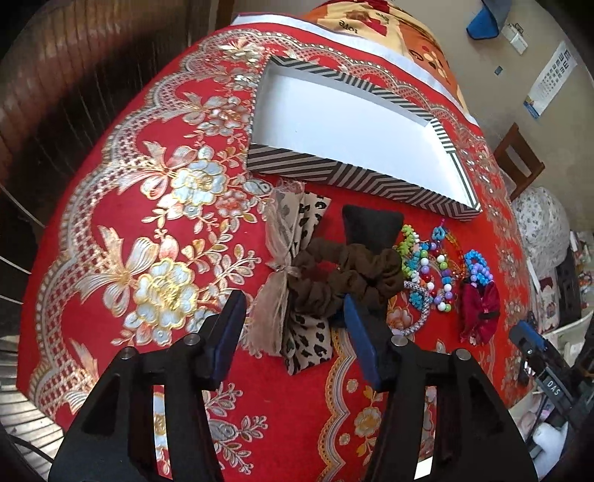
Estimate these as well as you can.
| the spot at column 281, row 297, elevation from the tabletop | 2.9 centimetres |
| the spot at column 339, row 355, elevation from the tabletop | 0.0 centimetres |
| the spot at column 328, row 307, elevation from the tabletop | 2.6 centimetres |
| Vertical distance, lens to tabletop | 17.0 centimetres |
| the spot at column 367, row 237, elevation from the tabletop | 2.9 centimetres |
